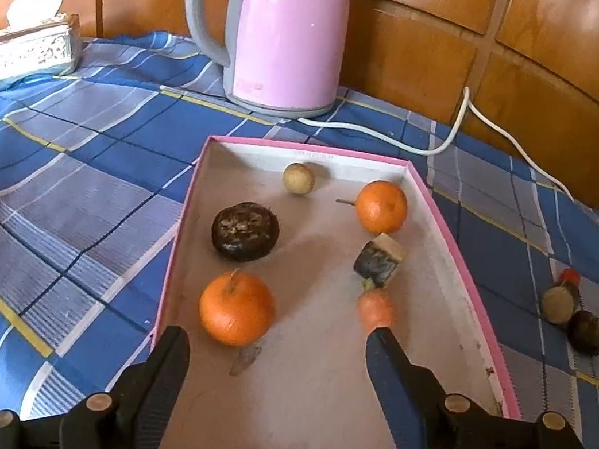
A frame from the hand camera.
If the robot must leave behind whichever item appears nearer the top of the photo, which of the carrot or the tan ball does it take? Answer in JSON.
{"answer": "the carrot"}
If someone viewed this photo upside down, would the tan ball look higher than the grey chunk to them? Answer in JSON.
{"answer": "no"}
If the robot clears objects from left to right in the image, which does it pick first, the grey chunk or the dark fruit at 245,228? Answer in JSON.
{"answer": "the dark fruit"}
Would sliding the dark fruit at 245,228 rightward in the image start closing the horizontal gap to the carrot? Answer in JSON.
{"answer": "yes"}
